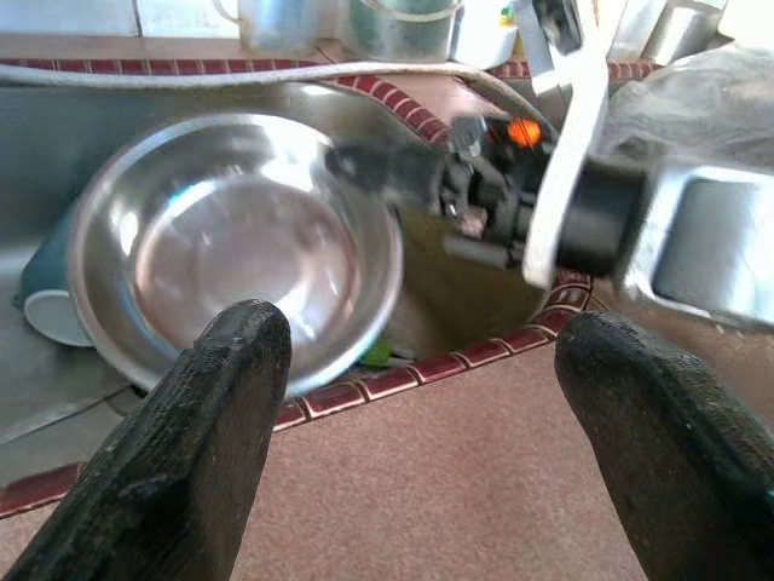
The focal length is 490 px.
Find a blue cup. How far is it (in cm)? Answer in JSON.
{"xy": [44, 299], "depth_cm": 30.3}
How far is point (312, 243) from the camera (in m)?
0.263
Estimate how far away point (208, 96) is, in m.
0.373
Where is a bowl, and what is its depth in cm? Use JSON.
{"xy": [221, 211], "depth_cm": 26.2}
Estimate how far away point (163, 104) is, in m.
0.363
